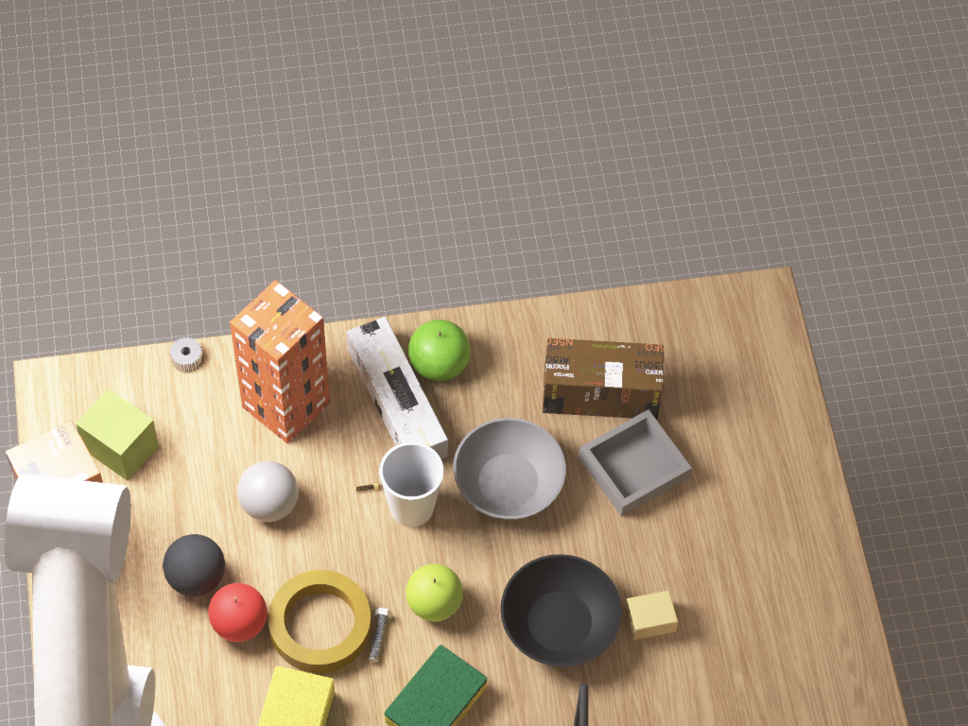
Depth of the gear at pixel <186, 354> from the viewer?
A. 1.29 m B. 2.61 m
B
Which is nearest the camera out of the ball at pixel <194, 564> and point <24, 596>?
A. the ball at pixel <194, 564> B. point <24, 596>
A
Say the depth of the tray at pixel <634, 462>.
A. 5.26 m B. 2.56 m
B
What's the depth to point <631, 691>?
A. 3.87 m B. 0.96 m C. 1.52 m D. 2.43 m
D
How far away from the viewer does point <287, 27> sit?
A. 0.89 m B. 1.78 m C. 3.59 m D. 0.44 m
C
